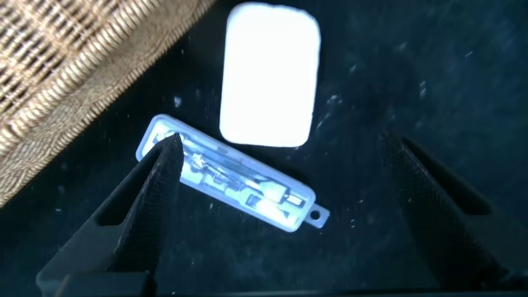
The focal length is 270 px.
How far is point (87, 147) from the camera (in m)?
0.182
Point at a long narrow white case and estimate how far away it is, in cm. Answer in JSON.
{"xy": [240, 186], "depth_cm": 18.7}
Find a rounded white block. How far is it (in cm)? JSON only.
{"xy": [271, 76], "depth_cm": 16.7}
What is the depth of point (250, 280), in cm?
21.4
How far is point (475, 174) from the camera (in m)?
0.216
